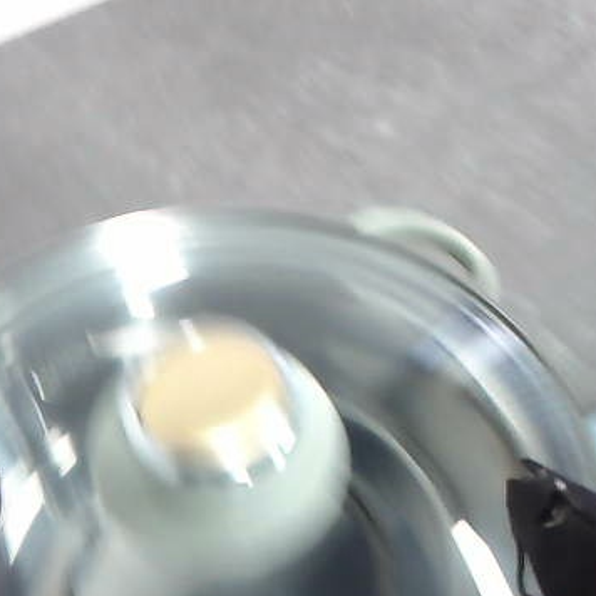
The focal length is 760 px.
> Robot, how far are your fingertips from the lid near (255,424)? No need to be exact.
6 cm
